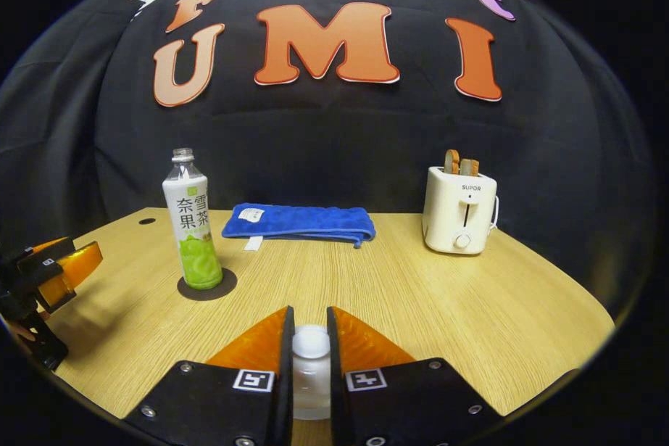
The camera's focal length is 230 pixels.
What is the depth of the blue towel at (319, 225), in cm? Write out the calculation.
Physical span ≈ 34.8 cm
Edge pixels: (228, 221), (374, 228)
Apparent span = √((374 − 228)² + (228 − 221)²) = 146 px
Depth = focal length × physical span / apparent span = 230 × 34.8 / 146 = 54.8 cm
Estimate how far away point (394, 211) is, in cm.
64.2
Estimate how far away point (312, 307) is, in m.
0.269
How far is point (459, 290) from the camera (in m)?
0.269
